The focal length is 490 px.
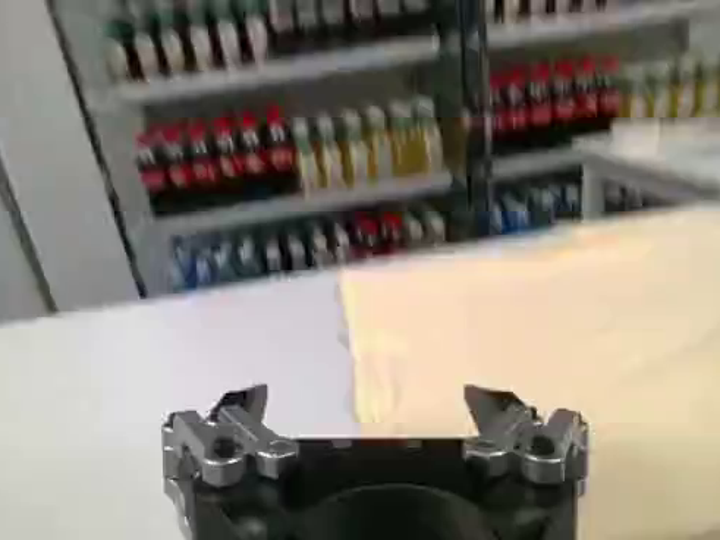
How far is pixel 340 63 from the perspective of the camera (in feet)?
4.184

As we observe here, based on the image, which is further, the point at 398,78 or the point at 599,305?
the point at 398,78

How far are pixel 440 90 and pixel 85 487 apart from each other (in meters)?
1.287

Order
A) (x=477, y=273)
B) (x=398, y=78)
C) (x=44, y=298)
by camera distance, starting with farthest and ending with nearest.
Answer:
(x=44, y=298), (x=398, y=78), (x=477, y=273)

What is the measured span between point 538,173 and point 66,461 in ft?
4.917

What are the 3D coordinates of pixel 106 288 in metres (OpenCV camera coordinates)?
(-1.090, 0.079, 2.024)

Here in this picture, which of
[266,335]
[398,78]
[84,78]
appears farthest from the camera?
[398,78]

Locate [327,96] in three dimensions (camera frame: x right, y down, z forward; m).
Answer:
(-0.106, -0.566, 1.580)

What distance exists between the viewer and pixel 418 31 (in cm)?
132.0

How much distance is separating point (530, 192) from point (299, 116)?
73.1cm

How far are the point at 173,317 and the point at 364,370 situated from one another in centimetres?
26.4

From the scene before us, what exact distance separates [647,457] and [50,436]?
1.444 ft

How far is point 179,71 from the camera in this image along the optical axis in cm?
124.4

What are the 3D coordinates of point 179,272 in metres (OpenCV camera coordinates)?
(-0.528, 0.006, 1.393)

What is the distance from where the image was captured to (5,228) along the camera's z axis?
6.112ft

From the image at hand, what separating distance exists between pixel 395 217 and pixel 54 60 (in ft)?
4.560

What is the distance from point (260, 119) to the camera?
1.307m

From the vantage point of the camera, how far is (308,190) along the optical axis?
4.475 feet

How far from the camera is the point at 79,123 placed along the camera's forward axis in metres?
1.794

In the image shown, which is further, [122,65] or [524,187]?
[524,187]

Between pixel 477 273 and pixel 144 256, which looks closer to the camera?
pixel 477 273

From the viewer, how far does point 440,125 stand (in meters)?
1.402

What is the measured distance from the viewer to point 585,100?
139.7 cm
